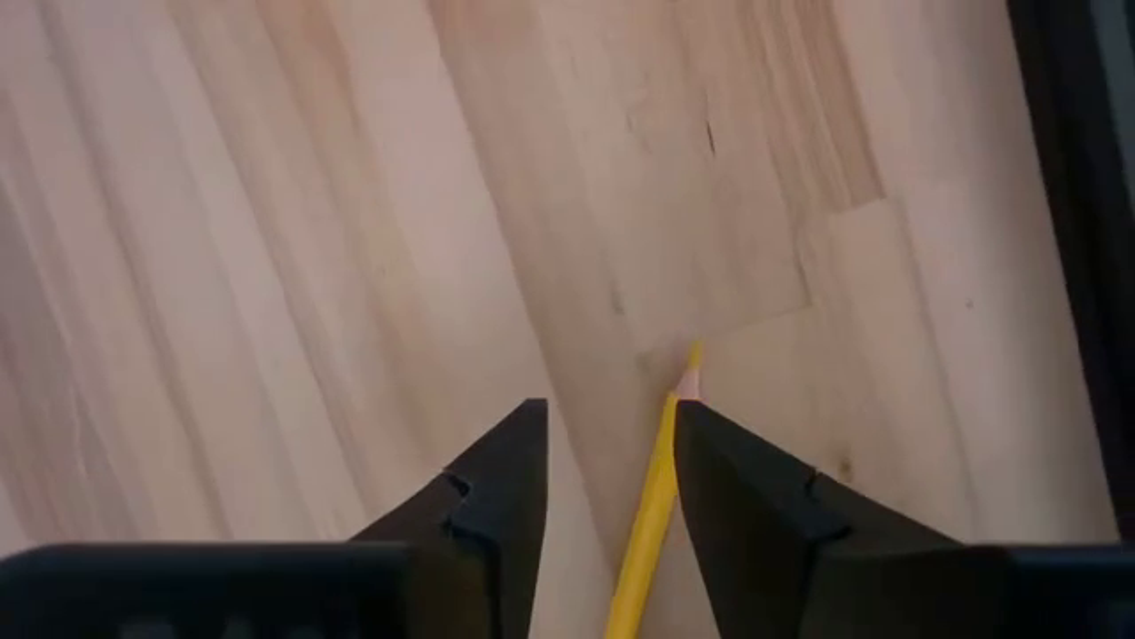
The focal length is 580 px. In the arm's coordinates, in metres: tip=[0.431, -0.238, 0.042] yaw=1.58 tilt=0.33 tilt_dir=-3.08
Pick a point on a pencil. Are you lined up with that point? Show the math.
Pencil: pixel (651, 506)
Where the gripper would land: (607, 390)
Error right in the image ≈ 0.012 m
Error up in the image ≈ -0.029 m
Image right, in the arm's axes = (cos(yaw), sin(yaw)) = (cos(1.58), sin(1.58)) = (-0.009, 1.000)
Image up, in the arm's axes = (-sin(yaw), cos(yaw)) = (-1.000, -0.009)
Move = error right * image right + error up * image up = 0.012 * (-0.009, 1.000) + (-0.029) * (-1.000, -0.009) = (0.029, 0.012) m
New position = tip + move = (0.431, -0.238) + (0.029, 0.012) = (0.460, -0.226) m
Length of the move = sqrt(0.029^2 + 0.012^2) = 0.031 m
Lined up (within 0.02 m)? 0.031 >= 0.02, so no
